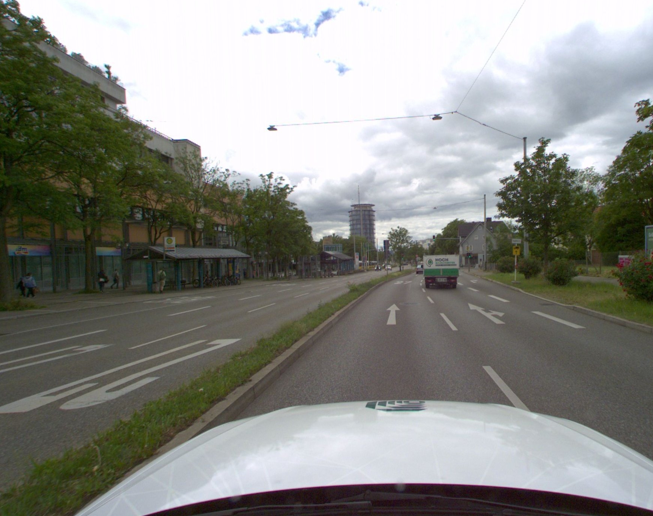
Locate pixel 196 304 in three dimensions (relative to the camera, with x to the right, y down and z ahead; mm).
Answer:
(-6250, 2338, 19717)

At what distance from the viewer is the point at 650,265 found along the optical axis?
923cm

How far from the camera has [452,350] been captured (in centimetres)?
610

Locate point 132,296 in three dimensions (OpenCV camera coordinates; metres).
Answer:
(-11.99, 2.48, 25.84)

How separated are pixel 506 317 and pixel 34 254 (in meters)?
31.1

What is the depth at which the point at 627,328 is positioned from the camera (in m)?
7.17

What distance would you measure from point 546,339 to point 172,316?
1275 centimetres

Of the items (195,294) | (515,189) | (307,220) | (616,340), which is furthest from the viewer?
(307,220)

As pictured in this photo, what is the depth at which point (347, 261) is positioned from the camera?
7405cm

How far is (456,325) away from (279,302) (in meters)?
10.4

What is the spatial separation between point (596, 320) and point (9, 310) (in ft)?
74.7

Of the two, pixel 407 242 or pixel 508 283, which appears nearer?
pixel 508 283

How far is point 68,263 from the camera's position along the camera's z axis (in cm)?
3371

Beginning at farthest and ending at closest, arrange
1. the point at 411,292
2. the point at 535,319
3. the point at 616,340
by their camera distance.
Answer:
the point at 411,292 → the point at 535,319 → the point at 616,340

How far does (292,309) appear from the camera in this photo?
14107 mm

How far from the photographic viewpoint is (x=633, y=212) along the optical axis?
3619 cm

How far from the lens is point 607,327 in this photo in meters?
7.38

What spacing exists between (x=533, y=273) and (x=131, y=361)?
2489cm

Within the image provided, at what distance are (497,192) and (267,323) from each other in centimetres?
1880

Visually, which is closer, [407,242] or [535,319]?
[535,319]

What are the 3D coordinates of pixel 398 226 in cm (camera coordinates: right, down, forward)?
(1183, -489, 5700)

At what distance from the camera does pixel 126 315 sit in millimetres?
16470

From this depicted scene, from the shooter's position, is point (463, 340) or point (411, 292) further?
point (411, 292)
